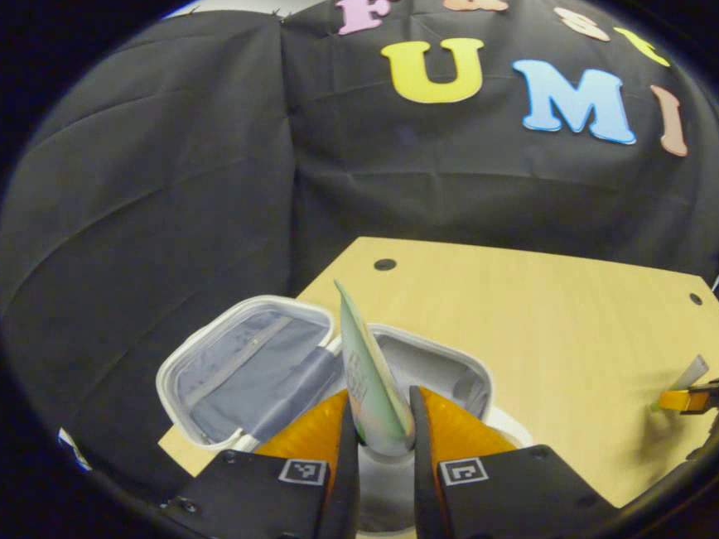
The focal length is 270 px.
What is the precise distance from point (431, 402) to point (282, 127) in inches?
51.87

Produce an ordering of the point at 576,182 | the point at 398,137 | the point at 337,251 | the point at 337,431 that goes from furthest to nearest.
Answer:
the point at 337,251 → the point at 398,137 → the point at 576,182 → the point at 337,431

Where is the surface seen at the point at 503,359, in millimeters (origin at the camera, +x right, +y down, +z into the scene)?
(238, 173, 373)

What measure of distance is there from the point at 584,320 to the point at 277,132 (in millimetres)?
1365

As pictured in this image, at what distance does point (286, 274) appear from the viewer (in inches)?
50.00

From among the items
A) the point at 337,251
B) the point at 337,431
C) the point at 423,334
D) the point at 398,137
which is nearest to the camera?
the point at 337,431

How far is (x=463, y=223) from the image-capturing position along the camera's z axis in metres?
0.868

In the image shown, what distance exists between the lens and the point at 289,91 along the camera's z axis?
92.5 centimetres

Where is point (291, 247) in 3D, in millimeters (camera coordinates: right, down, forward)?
(-337, -122, 1286)

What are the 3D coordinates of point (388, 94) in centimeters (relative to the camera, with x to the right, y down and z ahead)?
(8.1, -71.7, 75.6)

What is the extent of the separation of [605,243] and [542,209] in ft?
0.914

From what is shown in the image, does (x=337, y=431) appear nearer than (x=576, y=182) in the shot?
Yes

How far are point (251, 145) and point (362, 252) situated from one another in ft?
2.392

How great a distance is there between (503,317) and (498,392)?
192 millimetres

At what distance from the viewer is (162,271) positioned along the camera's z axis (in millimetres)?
701

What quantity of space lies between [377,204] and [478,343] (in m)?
0.751

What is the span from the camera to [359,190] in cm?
102.2

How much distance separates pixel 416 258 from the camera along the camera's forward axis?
0.723 metres

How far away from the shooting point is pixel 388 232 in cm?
104.1

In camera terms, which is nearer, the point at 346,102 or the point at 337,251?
the point at 346,102

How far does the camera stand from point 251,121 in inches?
35.50

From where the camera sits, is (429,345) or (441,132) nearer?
(429,345)

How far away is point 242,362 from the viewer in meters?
0.375
